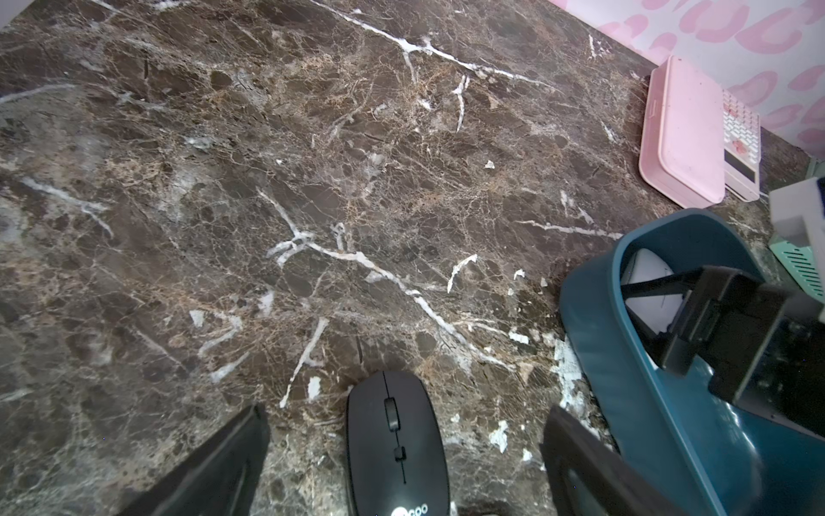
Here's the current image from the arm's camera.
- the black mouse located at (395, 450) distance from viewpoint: 16.5 cm
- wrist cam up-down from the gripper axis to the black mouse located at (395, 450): down: 7.9 cm
